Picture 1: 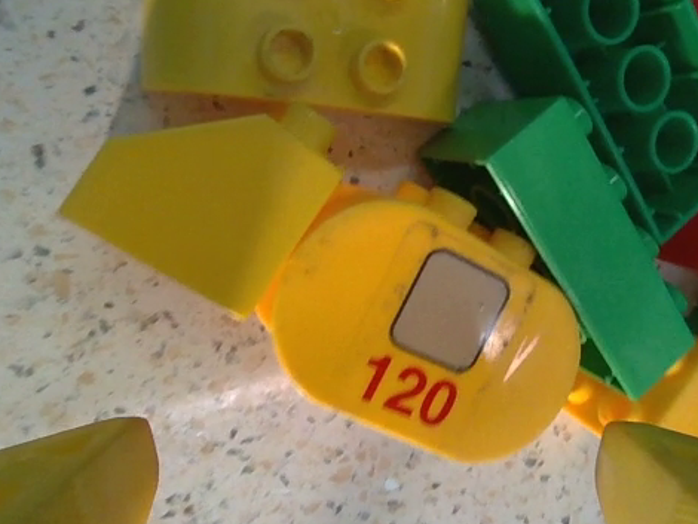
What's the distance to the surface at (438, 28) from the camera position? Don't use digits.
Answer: Ten centimetres.
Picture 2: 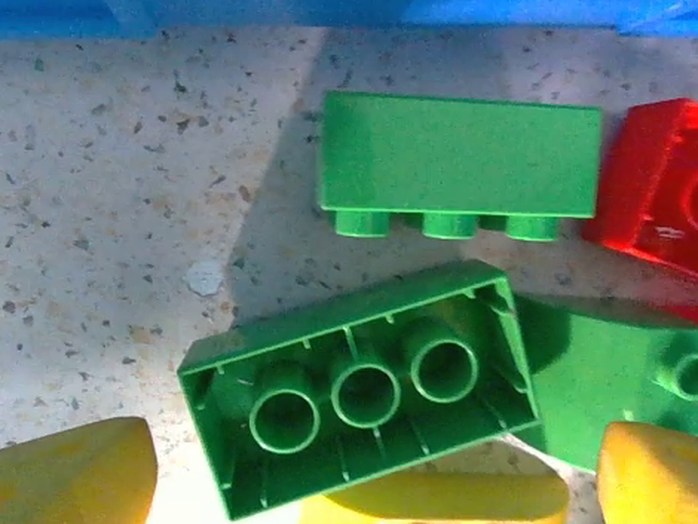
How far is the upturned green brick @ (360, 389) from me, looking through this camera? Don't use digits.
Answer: Twelve centimetres.
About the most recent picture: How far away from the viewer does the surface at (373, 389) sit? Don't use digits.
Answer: Twelve centimetres.
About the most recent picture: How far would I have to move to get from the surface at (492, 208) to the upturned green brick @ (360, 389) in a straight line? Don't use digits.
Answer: Four centimetres.
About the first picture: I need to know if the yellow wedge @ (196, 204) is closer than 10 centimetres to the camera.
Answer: Yes.
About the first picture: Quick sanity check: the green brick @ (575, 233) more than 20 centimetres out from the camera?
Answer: No.
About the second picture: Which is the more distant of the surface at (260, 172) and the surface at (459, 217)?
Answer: The surface at (260, 172).
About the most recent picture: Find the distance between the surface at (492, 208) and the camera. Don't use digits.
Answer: Ten centimetres.
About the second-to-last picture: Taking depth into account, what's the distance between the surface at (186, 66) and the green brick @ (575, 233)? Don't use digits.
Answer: Eight centimetres.
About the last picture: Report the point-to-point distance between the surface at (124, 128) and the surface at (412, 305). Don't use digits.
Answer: Seven centimetres.
